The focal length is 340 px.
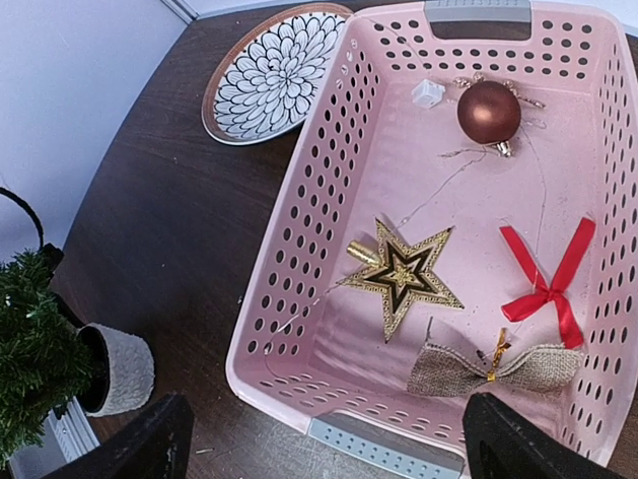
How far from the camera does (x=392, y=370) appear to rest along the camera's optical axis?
8.97 inches

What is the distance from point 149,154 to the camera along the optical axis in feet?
1.573

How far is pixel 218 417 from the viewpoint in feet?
0.932

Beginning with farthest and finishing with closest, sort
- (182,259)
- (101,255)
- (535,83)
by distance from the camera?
(101,255) → (182,259) → (535,83)

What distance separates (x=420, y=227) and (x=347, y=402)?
0.134 m

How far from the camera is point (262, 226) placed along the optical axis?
32.4cm

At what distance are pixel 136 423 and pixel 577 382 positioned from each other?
0.231m

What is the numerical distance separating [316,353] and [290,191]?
0.415 feet

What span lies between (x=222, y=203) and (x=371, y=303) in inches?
7.91

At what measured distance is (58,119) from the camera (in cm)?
52.0

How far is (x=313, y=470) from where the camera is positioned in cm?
23.0

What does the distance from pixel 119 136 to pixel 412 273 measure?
606 millimetres

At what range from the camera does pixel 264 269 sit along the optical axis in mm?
205

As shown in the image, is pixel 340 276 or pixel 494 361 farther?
pixel 340 276

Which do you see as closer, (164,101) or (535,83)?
(535,83)

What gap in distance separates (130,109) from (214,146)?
13.82 inches

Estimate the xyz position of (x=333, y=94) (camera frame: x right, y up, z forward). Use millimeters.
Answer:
(10, 106, 237)

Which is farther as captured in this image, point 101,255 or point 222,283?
point 101,255

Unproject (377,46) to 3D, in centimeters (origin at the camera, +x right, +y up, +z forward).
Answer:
(5.0, 16.5, 26.0)

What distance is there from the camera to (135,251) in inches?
16.54

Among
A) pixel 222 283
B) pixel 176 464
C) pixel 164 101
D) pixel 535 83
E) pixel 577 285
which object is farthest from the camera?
pixel 164 101

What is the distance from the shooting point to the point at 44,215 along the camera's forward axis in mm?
560

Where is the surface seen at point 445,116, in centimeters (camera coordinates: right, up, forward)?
(10.6, 10.3, 26.2)
